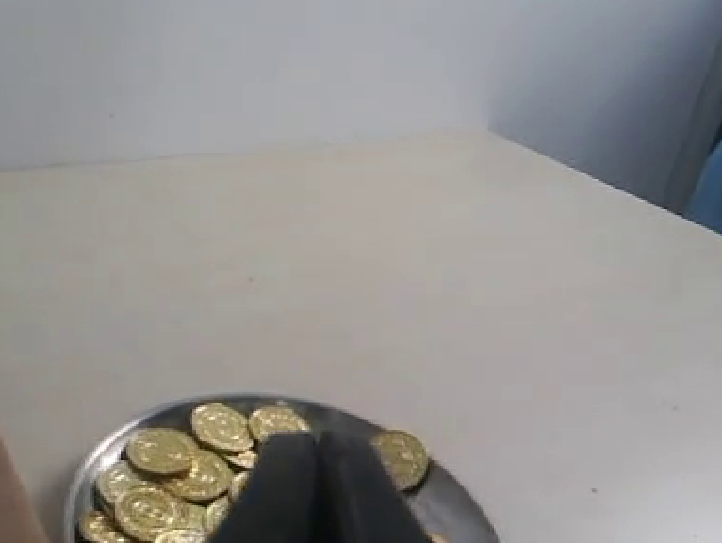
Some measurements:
- how far apart point x=308, y=466 and the plate located at x=462, y=510
- 15.0 inches
- What is the depth value of the plate located at x=462, y=510?
- 18.4 inches
- From the camera, how far is point x=247, y=10?
- 32.0 inches
- closer to camera: point x=508, y=44 or point x=534, y=244?
- Point x=534, y=244
- Who's closer to the camera, point x=596, y=230 or point x=308, y=466?
- Point x=308, y=466
